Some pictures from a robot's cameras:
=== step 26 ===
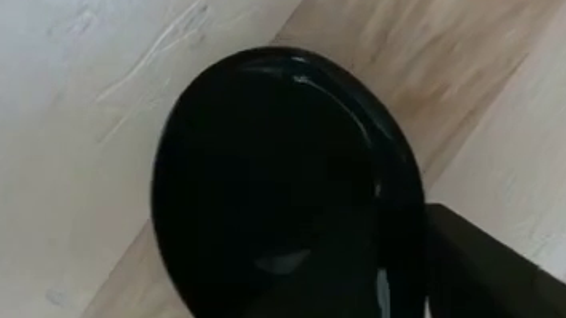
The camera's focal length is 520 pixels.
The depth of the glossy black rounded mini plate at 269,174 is 107mm.
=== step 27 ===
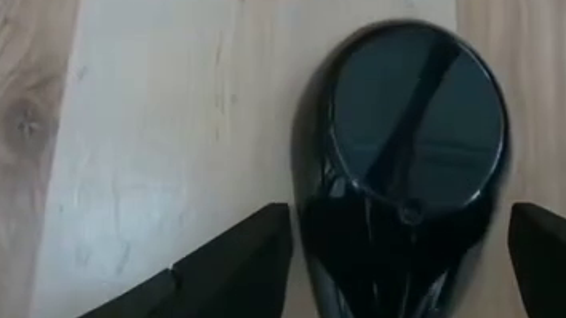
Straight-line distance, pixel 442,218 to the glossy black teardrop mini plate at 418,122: 20mm.
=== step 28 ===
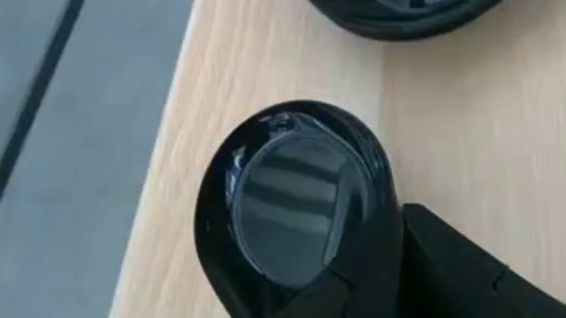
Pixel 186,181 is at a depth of 201mm.
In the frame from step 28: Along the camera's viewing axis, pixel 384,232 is 88mm out.
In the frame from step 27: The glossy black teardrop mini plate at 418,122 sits 103mm from the camera.
